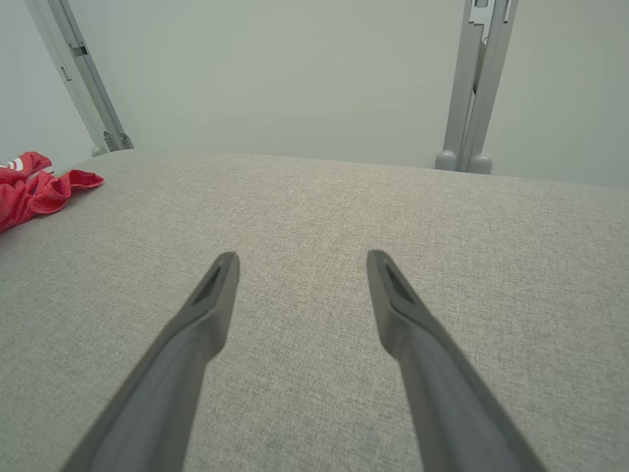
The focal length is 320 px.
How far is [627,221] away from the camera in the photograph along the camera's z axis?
11.06 inches

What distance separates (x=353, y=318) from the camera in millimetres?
214

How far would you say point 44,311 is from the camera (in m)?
0.24

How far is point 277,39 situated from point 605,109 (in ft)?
2.00

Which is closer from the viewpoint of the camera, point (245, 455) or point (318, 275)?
point (245, 455)

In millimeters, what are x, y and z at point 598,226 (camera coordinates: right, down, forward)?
(232, -8, 274)

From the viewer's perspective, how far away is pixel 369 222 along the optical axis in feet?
0.97

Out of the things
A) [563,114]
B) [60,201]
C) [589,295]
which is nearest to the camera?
[589,295]

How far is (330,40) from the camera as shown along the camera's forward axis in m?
0.64

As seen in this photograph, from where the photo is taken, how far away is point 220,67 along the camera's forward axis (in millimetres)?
761

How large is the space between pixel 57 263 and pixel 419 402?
0.34 m

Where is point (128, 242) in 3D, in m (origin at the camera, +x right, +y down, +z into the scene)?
(-0.181, 0.006, 0.302)

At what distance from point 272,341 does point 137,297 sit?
0.396ft

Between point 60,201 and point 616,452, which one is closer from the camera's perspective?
point 616,452

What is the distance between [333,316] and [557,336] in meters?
0.13

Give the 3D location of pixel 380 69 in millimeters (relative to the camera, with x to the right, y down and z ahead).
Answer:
(130, -328, 645)

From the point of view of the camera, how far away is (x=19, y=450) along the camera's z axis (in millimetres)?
169

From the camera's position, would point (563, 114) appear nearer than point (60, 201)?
No

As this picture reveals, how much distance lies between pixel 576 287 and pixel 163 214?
1.174 feet

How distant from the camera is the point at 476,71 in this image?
1.953ft

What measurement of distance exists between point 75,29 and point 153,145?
1.192 feet

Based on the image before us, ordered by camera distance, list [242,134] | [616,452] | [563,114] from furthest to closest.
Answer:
[242,134]
[563,114]
[616,452]

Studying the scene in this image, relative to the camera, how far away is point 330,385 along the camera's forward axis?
183 mm
